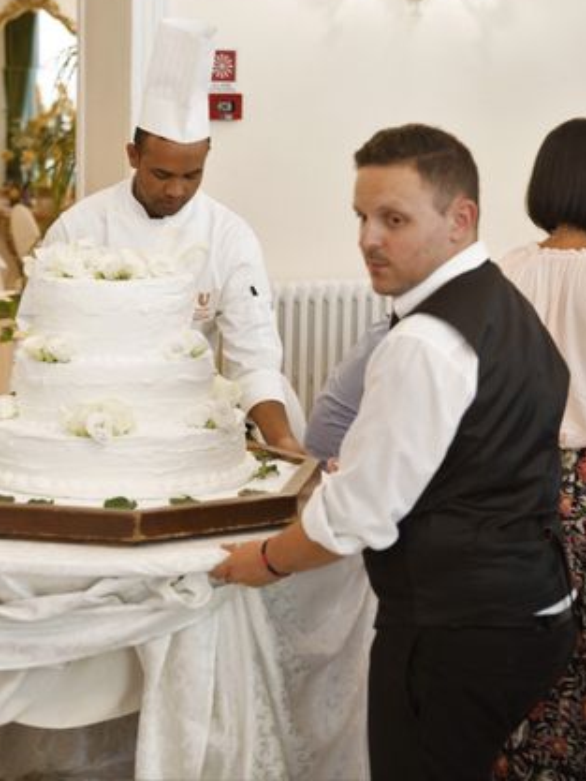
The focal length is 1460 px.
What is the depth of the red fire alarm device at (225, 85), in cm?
546.9
